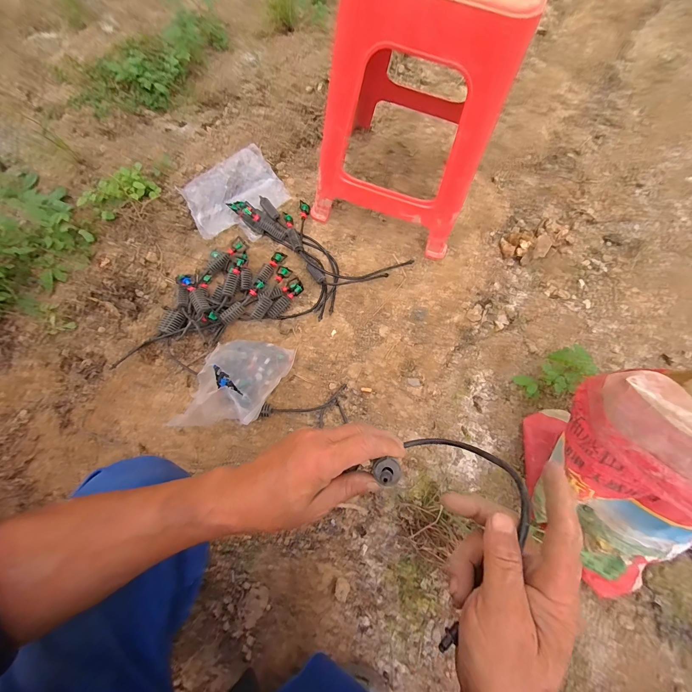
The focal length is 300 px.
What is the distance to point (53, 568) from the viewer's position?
0.218m

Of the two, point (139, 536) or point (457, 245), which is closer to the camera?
point (139, 536)

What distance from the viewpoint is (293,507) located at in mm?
238

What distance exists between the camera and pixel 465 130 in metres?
0.513

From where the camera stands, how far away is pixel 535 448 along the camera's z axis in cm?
63.4

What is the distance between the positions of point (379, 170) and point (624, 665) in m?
1.201

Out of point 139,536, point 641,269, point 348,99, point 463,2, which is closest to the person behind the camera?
point 139,536

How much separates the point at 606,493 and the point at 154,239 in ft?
3.403

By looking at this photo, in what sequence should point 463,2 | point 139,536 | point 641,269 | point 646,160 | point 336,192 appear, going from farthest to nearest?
1. point 646,160
2. point 641,269
3. point 336,192
4. point 463,2
5. point 139,536

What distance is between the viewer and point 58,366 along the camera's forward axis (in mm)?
644

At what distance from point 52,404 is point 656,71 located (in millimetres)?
2091

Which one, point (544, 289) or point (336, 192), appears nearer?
point (336, 192)

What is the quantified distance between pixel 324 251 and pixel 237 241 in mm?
212

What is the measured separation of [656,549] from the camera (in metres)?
0.445

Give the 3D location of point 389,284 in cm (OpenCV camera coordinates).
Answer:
(11.2, -15.7, 76.4)

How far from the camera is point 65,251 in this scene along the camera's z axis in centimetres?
68.2

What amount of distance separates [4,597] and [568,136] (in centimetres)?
145.1

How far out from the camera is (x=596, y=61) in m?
1.083

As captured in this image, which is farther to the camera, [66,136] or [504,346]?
[66,136]

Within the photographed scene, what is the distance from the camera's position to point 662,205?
86.8 centimetres

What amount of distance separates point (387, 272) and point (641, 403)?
547 millimetres

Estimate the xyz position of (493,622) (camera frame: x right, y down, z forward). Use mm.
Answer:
(87, 163, 178)

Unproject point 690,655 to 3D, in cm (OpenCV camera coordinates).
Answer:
(63.5, 57.0, 55.5)
